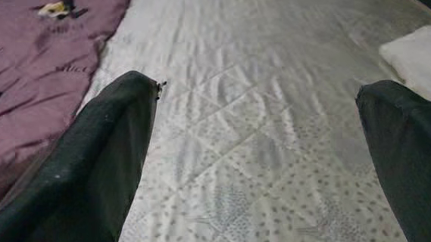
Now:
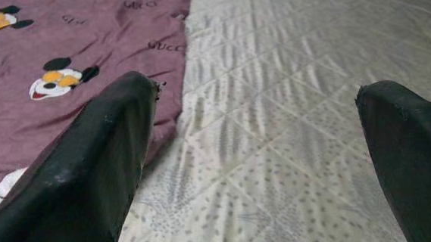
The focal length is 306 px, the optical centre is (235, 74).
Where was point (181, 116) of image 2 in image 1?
hidden
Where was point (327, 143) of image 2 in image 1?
[204, 154]
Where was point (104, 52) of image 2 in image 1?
[14, 77]
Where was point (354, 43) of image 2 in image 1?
[271, 51]
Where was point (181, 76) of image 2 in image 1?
[81, 96]
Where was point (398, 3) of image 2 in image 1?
[331, 8]
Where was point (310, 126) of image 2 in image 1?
[193, 138]
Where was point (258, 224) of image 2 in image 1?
hidden
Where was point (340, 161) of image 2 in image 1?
[210, 172]
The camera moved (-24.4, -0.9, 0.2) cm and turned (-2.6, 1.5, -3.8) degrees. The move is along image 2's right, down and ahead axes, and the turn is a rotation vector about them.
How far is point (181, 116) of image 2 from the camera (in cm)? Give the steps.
Same point in image 1: hidden, so can't triangulate
Estimated depth ≈ 57.2 cm
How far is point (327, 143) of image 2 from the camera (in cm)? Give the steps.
Same point in image 1: (204, 154)
Lens distortion: small
With the camera's turn undone = (204, 154) rotated by (2.6, -1.5, 3.8) degrees = (192, 137)
Parallax in x = 192 − 327 = -135 px
Pixels from centre = 192 − 235 = -43 px
Depth = (focal length × move right − pixels from centre × move ahead) ÷ parallax = (306 × (-24.4) − (-43) × 0.2) ÷ (-135) = (-7466.4 − (-8.6)) ÷ (-135) = -7457.8 ÷ (-135) = 55.2 cm
